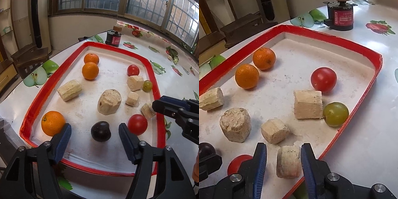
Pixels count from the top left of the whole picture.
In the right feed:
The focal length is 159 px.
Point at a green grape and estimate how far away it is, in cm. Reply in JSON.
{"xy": [335, 114], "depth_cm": 15.2}
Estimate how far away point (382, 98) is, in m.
0.174
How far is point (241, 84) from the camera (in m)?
0.214
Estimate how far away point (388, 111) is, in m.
0.161
